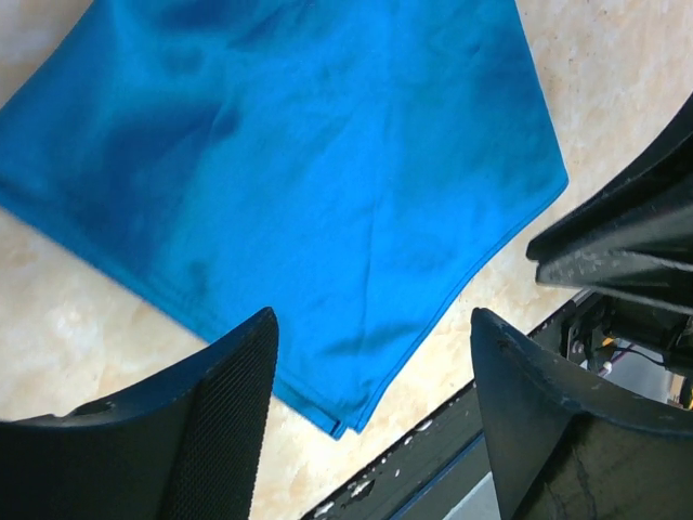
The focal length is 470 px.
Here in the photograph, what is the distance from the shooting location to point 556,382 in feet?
0.277

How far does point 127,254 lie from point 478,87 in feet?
0.674

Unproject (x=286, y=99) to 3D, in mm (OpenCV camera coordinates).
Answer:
(-25, -69, 201)

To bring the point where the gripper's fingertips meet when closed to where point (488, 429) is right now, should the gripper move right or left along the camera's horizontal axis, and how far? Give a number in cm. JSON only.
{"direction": "right", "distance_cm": 2.9}

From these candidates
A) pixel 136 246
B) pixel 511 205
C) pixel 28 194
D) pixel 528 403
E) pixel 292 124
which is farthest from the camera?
pixel 511 205

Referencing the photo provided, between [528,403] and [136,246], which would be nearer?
[528,403]

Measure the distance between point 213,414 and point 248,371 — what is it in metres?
0.023

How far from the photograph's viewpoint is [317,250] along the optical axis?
23.6cm

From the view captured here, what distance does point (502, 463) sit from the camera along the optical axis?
0.358 ft

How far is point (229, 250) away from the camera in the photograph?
207mm

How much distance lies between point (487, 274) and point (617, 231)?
14.2 centimetres

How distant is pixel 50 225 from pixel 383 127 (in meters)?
0.151

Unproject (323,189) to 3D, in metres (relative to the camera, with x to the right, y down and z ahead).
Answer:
(-0.011, -0.034, 0.226)

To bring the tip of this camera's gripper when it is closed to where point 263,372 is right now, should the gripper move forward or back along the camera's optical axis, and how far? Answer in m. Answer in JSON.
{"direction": "back", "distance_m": 0.019}

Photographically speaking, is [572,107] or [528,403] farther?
[572,107]

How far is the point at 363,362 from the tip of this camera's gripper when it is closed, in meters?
0.139

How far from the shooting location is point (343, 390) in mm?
277

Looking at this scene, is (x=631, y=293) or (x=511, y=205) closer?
(x=631, y=293)

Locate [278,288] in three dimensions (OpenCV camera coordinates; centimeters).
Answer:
(-3.2, 1.4, 22.9)

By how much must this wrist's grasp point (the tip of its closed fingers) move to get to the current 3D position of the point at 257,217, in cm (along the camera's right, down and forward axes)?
(-4.8, -3.8, 6.2)

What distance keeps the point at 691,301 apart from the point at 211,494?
0.728ft

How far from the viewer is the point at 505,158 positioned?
30.2 cm

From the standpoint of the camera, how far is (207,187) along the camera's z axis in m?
0.193

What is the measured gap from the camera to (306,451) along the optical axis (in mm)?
279

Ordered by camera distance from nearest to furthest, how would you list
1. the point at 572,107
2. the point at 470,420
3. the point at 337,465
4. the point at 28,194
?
the point at 28,194, the point at 337,465, the point at 572,107, the point at 470,420

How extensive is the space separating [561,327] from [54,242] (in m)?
0.423

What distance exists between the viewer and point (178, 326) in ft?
0.671
